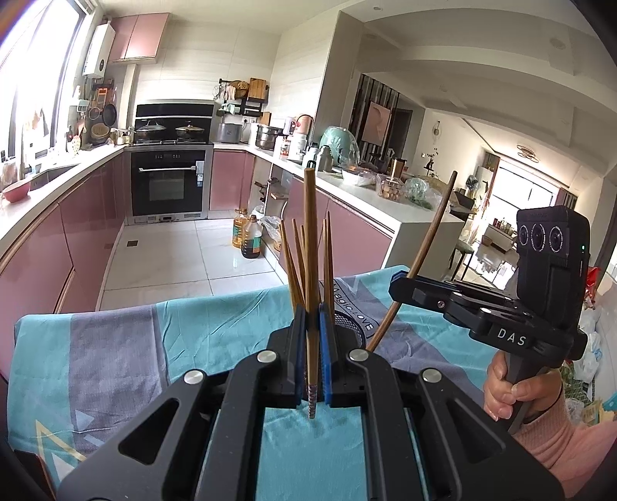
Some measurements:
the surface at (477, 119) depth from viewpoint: 292.3 cm.
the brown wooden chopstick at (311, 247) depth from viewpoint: 12.0 cm.
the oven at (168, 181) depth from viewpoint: 190.8 cm.
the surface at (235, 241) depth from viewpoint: 194.9 cm.
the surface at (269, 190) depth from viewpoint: 179.7 cm.
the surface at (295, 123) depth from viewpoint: 170.2 cm.
